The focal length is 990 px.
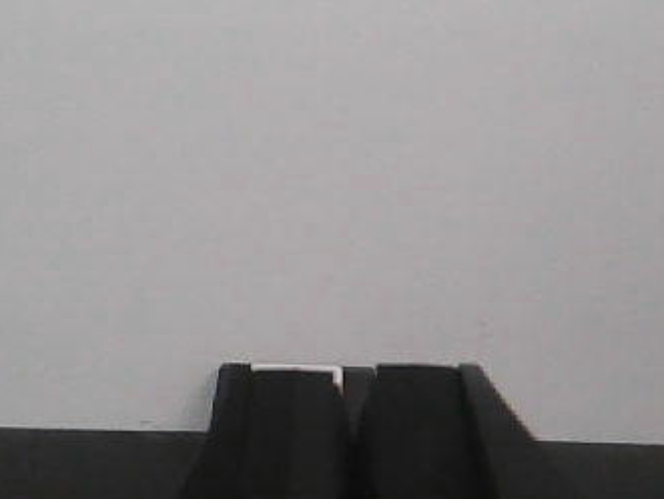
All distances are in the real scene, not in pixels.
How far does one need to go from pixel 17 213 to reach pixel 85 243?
66 mm

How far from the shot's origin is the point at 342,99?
87.4cm

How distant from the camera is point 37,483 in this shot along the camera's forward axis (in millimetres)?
831

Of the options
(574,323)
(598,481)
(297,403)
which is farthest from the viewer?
(574,323)

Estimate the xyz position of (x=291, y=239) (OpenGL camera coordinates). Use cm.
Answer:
(-3.6, 0.9, -90.2)

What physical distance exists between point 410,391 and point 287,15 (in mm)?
786

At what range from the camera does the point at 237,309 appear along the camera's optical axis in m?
0.92

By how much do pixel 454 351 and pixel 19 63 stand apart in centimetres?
46.5

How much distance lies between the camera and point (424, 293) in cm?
91.0

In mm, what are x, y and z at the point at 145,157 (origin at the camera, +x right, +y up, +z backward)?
(-167, 83, -889)

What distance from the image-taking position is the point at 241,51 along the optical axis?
2.846 ft

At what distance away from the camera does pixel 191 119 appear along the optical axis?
881 mm

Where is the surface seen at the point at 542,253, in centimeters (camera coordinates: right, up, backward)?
(19.1, -0.3, -89.9)

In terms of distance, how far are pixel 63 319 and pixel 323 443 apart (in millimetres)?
860

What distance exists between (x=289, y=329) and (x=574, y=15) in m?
0.38

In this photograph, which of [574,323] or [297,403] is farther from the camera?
[574,323]

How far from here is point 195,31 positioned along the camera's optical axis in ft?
2.84

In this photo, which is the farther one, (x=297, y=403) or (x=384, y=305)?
(x=384, y=305)

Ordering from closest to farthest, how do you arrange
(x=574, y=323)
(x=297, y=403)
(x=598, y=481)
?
1. (x=297, y=403)
2. (x=598, y=481)
3. (x=574, y=323)

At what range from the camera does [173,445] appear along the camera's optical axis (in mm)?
907

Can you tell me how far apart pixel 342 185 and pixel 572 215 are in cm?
20.9

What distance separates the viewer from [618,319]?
910 mm

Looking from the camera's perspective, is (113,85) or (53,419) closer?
(113,85)
